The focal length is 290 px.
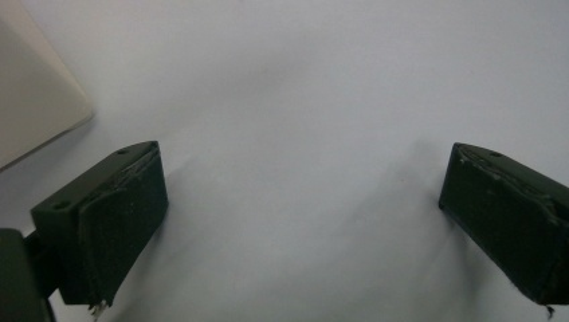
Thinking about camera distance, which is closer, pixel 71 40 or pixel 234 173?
pixel 234 173

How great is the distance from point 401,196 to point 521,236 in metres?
0.04

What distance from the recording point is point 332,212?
0.320ft

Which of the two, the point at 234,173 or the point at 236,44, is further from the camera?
the point at 236,44

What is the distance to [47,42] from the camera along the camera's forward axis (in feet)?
0.40

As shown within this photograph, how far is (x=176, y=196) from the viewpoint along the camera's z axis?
0.323 feet

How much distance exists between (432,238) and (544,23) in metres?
0.12

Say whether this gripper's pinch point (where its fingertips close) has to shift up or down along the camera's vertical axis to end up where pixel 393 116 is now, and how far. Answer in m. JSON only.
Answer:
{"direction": "up", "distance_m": 0.020}

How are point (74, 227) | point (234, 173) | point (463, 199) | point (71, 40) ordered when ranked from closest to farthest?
point (74, 227) → point (463, 199) → point (234, 173) → point (71, 40)

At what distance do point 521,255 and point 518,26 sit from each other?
0.12m

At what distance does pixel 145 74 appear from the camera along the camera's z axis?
117mm

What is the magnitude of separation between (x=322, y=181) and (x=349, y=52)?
6.0 centimetres

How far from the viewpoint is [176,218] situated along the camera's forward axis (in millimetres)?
96

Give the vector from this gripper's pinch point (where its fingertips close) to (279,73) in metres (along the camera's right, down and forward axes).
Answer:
(-0.012, -0.038, 0.008)

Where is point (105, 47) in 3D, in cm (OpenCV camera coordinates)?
(-7.6, -4.8, 12.2)

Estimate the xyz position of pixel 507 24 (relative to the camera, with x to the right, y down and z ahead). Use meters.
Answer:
(0.105, -0.064, 0.135)

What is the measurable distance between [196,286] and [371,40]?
0.390 feet

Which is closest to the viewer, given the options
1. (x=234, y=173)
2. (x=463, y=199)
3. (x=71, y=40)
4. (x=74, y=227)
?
(x=74, y=227)

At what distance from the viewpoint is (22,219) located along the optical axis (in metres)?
0.09

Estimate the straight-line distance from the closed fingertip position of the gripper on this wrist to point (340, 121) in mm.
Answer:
21

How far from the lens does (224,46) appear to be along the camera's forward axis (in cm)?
12.4

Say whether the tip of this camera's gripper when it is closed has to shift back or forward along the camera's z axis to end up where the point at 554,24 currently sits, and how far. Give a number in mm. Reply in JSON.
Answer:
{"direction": "forward", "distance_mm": 25}

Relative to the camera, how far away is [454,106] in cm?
11.6

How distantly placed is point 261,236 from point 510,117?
0.356 feet

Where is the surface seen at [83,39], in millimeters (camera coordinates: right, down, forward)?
(-86, -52, 123)

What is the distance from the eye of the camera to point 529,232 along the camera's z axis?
60 millimetres

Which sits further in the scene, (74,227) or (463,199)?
(463,199)
